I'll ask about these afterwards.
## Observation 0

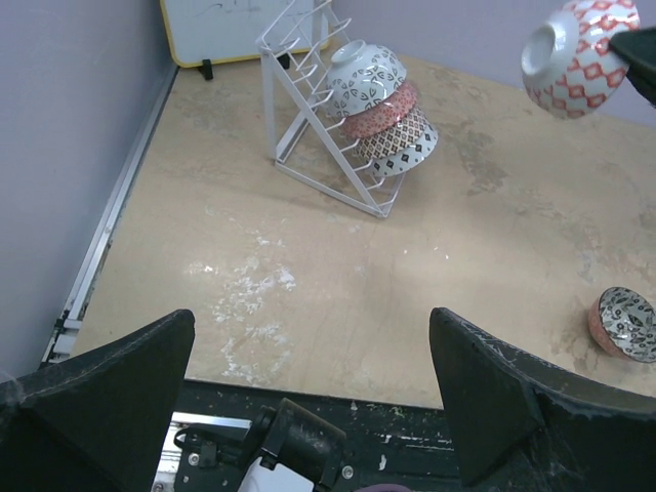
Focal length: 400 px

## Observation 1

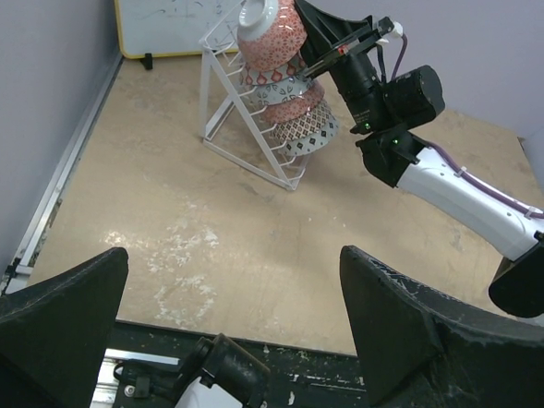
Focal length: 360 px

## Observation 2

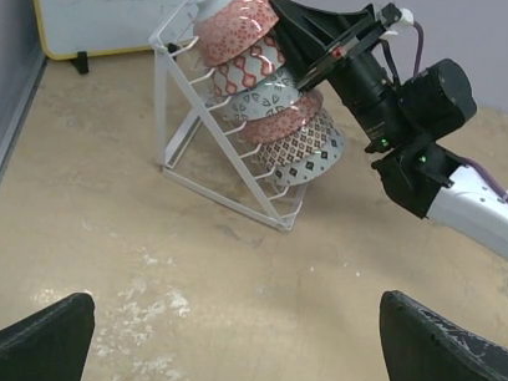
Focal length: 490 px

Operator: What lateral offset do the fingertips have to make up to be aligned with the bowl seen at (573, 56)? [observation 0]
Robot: right 23.3 cm
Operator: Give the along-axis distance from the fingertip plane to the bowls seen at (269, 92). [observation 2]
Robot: 39.3 cm
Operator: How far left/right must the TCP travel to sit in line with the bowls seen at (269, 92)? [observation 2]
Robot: right 1.9 cm
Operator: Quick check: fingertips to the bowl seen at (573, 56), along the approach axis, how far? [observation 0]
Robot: 29.4 cm
